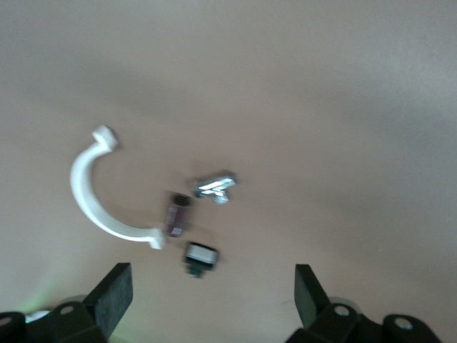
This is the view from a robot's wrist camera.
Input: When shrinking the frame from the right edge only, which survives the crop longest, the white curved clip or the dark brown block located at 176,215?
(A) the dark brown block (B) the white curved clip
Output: B
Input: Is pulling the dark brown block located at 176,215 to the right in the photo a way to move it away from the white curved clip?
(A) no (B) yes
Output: B
